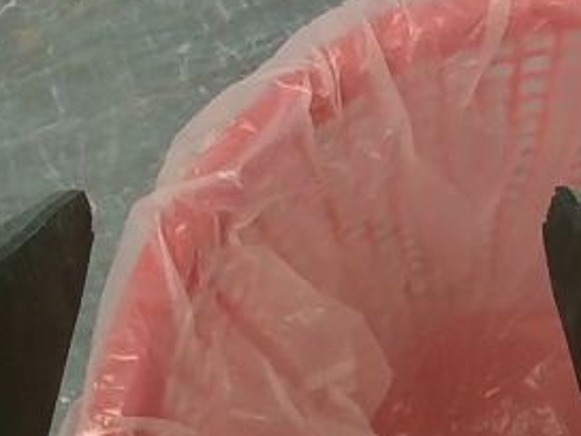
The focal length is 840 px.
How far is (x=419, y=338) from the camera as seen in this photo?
35.1 centimetres

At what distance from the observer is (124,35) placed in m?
0.506

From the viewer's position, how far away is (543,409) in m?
0.383

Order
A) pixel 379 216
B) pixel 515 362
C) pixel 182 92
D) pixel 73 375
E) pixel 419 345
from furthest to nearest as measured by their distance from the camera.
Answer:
pixel 182 92
pixel 73 375
pixel 515 362
pixel 419 345
pixel 379 216

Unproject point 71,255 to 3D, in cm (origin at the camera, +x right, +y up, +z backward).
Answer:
(-3.7, -0.6, -14.4)

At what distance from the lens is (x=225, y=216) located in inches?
8.27

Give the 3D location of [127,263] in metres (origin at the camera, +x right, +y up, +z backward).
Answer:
(-0.039, -0.011, -0.206)

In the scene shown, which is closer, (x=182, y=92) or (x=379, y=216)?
(x=379, y=216)

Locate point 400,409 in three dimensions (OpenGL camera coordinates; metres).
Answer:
(0.048, -0.082, -0.374)

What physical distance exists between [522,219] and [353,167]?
3.57 inches

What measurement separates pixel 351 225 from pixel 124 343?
0.287ft

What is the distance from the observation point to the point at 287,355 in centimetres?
24.1

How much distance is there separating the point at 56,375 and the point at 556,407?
0.296m

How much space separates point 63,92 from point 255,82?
0.307 meters

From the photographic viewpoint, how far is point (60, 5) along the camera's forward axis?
52.1 centimetres

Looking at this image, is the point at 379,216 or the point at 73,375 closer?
the point at 379,216

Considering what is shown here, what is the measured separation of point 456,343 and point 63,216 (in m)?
0.254

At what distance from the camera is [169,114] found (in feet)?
1.575

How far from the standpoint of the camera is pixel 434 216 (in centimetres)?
28.3

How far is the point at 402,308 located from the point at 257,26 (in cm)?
23.8

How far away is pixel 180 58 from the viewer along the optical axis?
494mm

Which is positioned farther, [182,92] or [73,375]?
[182,92]

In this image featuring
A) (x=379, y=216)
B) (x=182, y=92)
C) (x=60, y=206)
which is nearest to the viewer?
(x=60, y=206)
